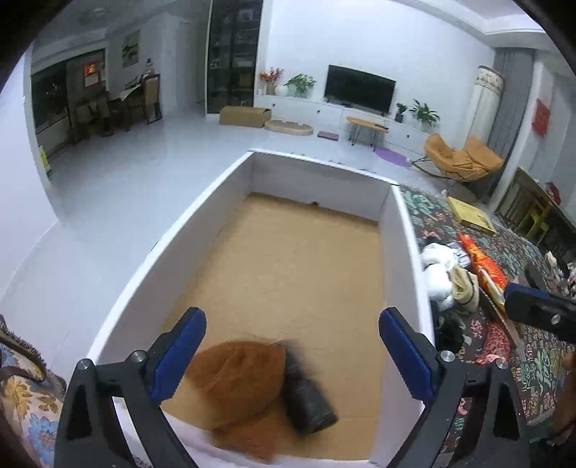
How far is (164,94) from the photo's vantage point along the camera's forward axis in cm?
280.4

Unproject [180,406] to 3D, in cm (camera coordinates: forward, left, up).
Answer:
(18.1, 12.6, -17.8)

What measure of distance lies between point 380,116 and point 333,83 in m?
0.805

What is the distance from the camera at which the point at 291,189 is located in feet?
1.585

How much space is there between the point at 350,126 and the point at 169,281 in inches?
124.85

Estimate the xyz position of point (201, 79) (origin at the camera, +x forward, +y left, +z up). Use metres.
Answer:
(2.873, 1.621, 3.037)

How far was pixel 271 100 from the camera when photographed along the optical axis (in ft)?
8.946

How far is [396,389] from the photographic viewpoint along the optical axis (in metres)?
0.199

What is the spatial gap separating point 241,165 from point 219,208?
4.07 inches

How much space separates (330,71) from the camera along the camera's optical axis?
232.3 cm

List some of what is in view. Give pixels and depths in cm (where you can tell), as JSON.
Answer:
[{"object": "large white box", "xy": [405, 252], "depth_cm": 28.7}, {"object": "orange fish toy", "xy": [484, 263]}, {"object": "patterned rug", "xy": [540, 367]}, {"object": "black plastic-wrapped roll", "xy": [306, 396]}, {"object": "cream cloth", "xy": [464, 292], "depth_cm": 29.6}]

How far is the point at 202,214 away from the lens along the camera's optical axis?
0.300m

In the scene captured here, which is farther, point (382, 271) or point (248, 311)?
point (382, 271)

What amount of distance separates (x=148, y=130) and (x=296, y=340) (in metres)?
3.910

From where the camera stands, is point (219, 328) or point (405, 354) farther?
point (219, 328)

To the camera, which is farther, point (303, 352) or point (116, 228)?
point (116, 228)

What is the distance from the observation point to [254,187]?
492 millimetres

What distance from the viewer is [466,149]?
1979 mm
